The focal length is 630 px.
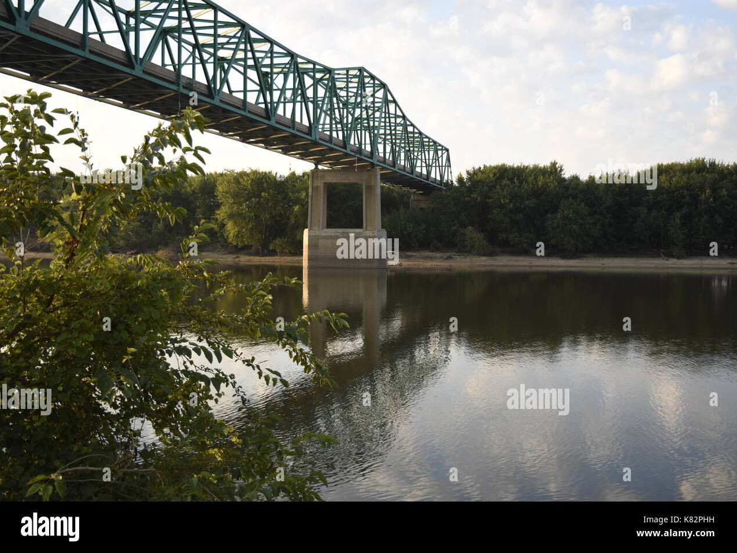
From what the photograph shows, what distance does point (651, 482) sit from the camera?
9.85m

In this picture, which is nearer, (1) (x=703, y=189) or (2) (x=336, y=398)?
(2) (x=336, y=398)

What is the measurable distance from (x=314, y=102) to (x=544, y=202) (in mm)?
36314

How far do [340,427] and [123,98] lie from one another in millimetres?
26514

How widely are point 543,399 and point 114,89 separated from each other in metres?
25.3

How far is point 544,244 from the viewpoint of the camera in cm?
7728

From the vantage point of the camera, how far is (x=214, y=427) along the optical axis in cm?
523

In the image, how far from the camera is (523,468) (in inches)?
412

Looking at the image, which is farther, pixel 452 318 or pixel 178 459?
pixel 452 318

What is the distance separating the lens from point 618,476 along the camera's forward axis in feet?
33.2

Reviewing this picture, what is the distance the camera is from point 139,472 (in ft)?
15.4

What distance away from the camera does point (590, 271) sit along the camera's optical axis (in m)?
64.3

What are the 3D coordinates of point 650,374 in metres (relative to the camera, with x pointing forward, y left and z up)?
(17.73, -7.89, -2.75)

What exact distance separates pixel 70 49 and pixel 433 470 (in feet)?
70.4

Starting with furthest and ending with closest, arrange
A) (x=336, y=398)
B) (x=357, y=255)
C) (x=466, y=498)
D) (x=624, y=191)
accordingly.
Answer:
(x=624, y=191) > (x=357, y=255) > (x=336, y=398) > (x=466, y=498)

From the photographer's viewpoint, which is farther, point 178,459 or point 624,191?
point 624,191

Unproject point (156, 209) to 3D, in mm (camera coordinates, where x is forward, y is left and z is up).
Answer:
(4814, 1617, 509)

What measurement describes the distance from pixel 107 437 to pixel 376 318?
76.9 ft

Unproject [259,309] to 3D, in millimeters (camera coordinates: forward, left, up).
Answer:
(5671, 976, -293)

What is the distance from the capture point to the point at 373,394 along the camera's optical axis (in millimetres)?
15195

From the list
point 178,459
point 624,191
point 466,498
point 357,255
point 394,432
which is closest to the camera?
point 178,459

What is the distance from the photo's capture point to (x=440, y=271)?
63.4 metres

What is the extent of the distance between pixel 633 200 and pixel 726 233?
10.7 metres
